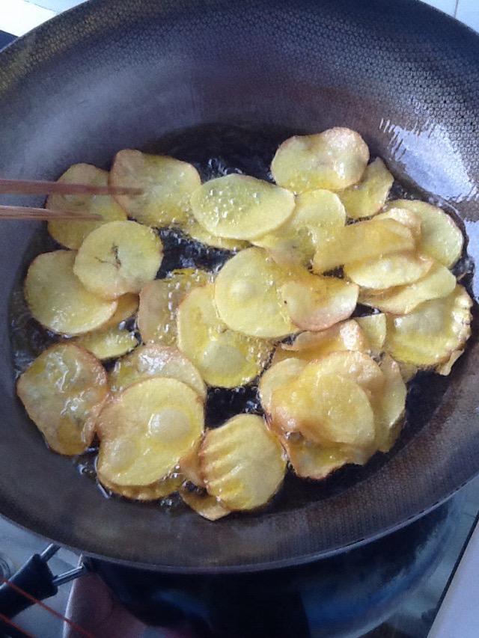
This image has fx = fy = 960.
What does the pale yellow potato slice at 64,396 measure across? The span of the pale yellow potato slice at 64,396 from edge to edge is 5 centimeters.
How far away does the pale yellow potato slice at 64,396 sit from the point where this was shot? In this image, the depth of the pale yellow potato slice at 64,396 is roughly 54 centimeters.
